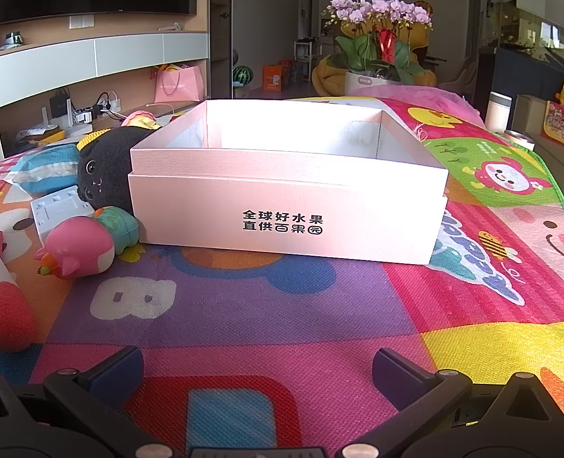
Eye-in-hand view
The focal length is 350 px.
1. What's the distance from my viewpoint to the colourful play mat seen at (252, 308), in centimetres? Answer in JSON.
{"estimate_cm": 18.3}
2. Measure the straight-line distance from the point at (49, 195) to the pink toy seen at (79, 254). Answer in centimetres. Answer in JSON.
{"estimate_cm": 13.5}
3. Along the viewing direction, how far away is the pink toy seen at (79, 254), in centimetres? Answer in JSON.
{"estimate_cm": 17.7}
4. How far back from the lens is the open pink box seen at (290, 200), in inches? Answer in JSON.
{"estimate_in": 8.1}
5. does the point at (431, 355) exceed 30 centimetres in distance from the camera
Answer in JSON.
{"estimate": false}
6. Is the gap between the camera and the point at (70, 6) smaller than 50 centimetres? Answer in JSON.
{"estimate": false}
